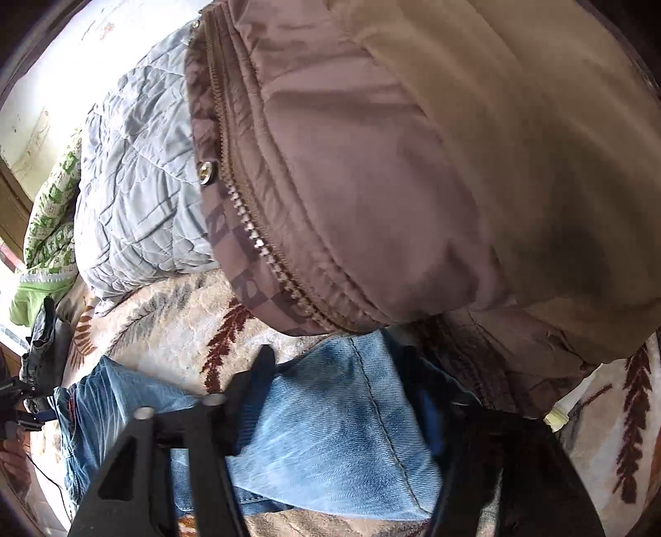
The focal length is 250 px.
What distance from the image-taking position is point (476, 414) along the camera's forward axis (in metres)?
0.063

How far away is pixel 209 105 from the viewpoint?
99 millimetres

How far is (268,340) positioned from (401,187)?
17.0 centimetres

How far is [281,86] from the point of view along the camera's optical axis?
0.079m

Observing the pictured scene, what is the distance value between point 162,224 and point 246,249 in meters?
0.140

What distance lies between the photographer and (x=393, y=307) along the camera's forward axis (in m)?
0.069

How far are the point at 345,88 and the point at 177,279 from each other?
27.7 cm

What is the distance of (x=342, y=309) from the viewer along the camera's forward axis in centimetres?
7.6

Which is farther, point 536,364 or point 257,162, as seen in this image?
point 536,364

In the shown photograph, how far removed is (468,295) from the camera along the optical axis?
0.200 ft

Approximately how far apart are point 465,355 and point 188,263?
0.759ft

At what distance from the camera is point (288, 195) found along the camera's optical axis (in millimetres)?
72

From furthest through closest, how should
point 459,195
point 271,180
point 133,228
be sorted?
point 133,228 > point 271,180 > point 459,195

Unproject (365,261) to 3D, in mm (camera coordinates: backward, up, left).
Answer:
(-65, 6, -8)

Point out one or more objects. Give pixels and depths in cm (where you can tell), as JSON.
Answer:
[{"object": "green patterned cloth", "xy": [50, 215]}, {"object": "jeans", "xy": [331, 426]}, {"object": "brown zippered jacket", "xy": [393, 165], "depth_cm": 5.5}]

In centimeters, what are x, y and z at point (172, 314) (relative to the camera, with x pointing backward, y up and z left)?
(-23.5, -3.3, 17.8)

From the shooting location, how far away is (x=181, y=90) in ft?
0.484

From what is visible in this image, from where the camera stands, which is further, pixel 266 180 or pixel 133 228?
pixel 133 228
